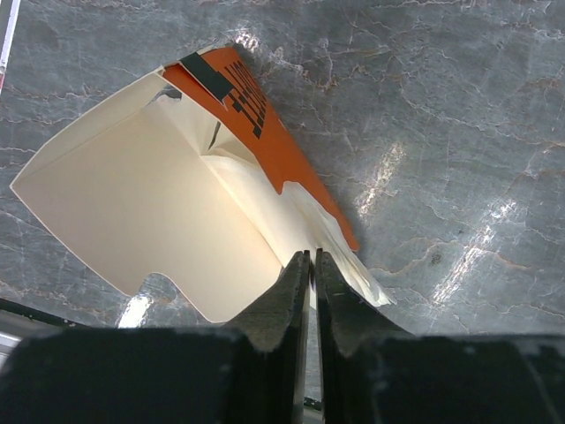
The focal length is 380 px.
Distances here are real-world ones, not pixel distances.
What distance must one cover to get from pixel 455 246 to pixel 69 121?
25.6cm

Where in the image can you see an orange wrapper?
[282,153]

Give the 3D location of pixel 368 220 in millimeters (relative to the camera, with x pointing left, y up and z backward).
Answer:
(-58, -6, -252)

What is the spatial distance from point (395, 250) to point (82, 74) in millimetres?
218

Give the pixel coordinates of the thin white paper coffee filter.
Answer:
(335, 237)

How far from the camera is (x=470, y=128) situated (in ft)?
0.741

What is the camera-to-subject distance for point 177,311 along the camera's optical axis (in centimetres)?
28.2

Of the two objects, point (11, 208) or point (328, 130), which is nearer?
point (328, 130)

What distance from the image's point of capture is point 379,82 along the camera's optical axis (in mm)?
216

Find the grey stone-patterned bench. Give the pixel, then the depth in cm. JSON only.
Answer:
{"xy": [511, 132], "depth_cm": 22.7}

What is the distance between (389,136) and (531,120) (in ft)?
0.297

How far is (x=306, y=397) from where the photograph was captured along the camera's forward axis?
0.319 meters

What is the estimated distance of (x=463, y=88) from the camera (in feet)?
0.710

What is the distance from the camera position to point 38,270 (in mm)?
268

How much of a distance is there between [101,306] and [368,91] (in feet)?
0.763

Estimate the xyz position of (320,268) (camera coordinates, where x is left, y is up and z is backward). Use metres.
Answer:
(-0.012, -0.018, -0.124)

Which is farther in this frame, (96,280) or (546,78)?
(96,280)

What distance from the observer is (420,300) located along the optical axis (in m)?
0.278

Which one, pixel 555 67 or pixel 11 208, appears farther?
pixel 11 208

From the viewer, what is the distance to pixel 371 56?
0.211 m
